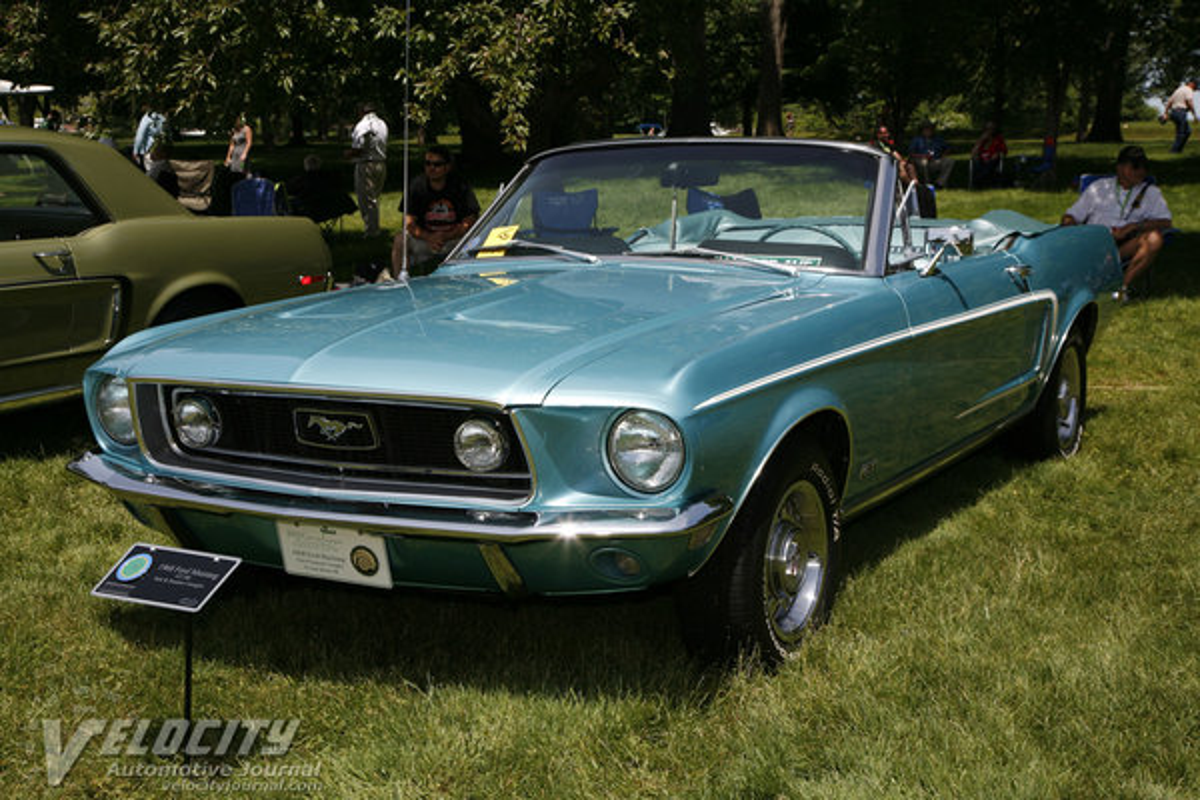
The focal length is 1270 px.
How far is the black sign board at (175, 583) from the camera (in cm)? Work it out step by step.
Edge pixels: (91, 594), (241, 560)
Physical size: about 34.9 cm
Size in the image = sqrt((241 - 91)^2 + (594 - 560)^2) = 154 px
Depth = focal length * physical size / size in the image = 1270 * 34.9 / 154 = 287.8 cm
